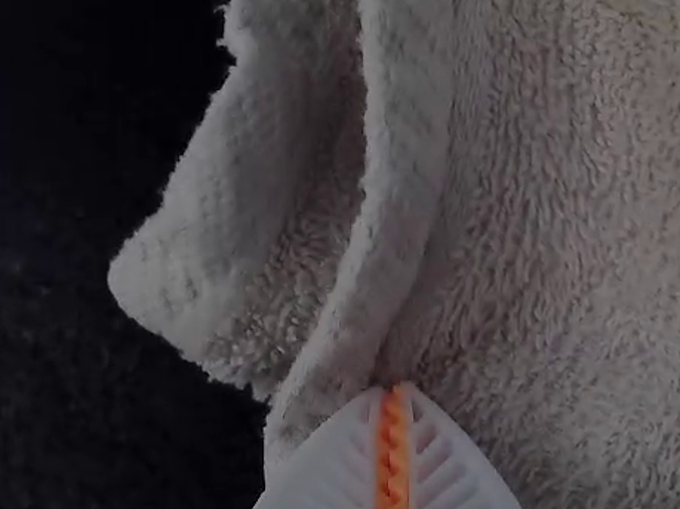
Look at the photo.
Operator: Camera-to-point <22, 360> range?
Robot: Close to 220 millimetres.
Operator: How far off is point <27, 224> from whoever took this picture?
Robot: That's 232 millimetres.
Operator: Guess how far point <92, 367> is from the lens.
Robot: That's 202 millimetres.
